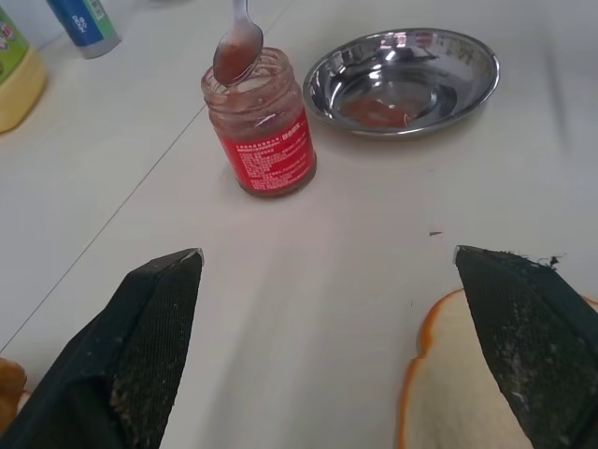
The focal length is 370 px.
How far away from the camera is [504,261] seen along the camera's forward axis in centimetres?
7.6

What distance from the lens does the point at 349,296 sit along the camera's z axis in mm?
194

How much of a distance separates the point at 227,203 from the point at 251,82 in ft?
0.29

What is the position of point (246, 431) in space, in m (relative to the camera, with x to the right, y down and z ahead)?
(-0.023, 0.090, 0.162)

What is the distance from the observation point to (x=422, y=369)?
0.505ft

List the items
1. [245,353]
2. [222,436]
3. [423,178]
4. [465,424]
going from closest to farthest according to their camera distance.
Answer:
[465,424]
[222,436]
[245,353]
[423,178]

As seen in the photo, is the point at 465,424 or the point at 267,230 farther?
the point at 267,230

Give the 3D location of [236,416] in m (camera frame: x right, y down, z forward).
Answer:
(-0.028, 0.085, 0.167)

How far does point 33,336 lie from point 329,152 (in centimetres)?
22.5

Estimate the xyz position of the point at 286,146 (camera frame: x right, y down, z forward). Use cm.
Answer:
(-0.7, -4.9, 22.1)

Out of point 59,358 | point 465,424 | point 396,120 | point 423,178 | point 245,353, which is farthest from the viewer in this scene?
point 396,120

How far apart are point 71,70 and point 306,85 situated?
38.2 centimetres

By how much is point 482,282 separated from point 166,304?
69 mm

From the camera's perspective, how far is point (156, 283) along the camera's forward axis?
0.237 feet

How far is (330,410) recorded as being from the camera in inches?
6.31

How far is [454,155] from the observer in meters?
0.24

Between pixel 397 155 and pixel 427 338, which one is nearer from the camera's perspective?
pixel 427 338

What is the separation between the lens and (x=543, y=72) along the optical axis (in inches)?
10.95

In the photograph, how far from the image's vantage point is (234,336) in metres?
0.19

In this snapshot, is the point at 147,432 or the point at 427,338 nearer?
the point at 147,432

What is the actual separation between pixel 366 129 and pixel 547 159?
0.368ft

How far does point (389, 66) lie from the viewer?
0.31 meters

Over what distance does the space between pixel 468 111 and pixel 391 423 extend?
191 millimetres
